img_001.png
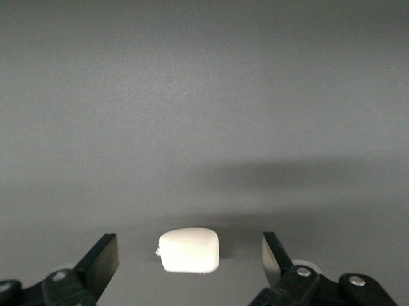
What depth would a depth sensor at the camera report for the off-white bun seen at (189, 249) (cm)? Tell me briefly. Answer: Roughly 26.1 cm.
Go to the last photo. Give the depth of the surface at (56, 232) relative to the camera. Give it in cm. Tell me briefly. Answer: 29.6 cm, roughly.
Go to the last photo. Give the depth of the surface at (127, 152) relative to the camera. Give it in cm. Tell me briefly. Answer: Its depth is about 28.2 cm.
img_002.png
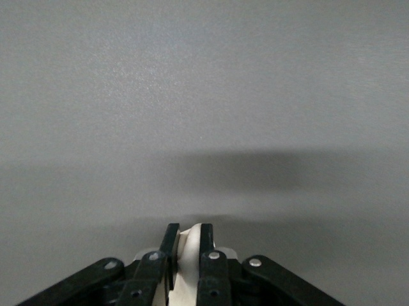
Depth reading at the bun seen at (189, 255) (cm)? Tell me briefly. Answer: Estimated at 14.0 cm.
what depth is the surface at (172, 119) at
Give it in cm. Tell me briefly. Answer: It's roughly 18.2 cm from the lens.
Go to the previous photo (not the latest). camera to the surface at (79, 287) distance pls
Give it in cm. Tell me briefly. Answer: 9.5 cm or so.
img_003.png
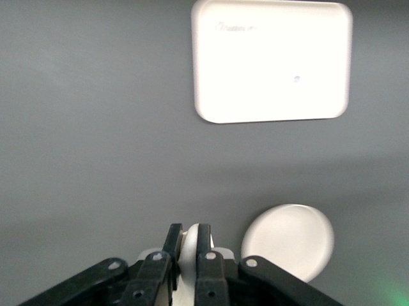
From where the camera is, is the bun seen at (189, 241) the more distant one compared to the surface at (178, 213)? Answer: no
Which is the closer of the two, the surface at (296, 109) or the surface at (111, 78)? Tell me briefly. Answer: the surface at (111, 78)
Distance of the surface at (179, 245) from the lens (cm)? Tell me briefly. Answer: Around 14.7 cm.
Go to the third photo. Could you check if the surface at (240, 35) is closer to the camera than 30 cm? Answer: no
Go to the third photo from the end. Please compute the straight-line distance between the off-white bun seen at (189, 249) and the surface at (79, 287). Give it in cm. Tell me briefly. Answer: They're about 17.6 cm apart.
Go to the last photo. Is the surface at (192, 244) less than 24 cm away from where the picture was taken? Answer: yes
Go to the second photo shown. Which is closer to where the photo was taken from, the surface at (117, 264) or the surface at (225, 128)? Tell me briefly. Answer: The surface at (117, 264), by the look of it.
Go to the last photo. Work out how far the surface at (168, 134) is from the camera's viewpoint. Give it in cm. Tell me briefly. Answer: Somewhere near 47.3 cm.
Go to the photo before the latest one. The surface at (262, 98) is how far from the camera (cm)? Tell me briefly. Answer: It's 17.8 cm away.
